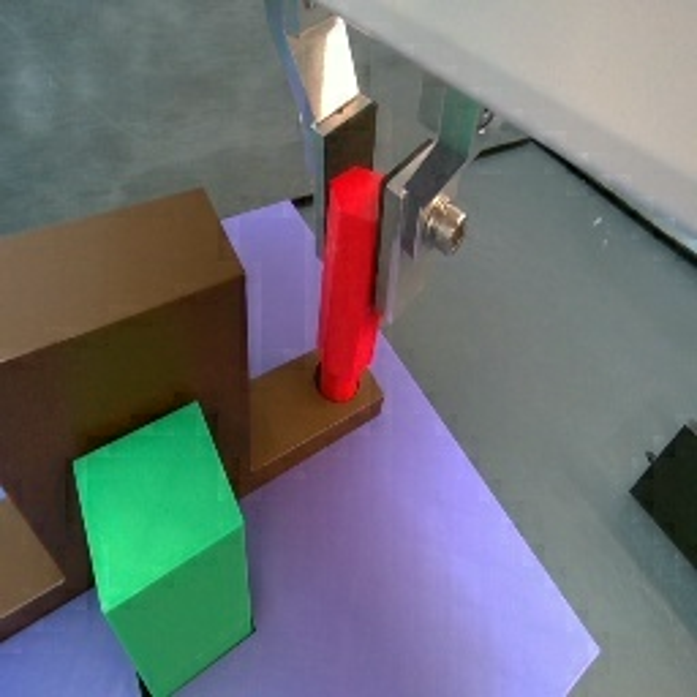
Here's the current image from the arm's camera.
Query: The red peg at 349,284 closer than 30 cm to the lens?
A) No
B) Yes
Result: B
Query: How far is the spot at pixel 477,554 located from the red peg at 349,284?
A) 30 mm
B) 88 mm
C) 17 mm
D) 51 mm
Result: B
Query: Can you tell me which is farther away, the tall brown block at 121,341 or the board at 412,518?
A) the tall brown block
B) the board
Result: B
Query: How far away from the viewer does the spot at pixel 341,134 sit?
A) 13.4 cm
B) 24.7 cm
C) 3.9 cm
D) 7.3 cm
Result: A
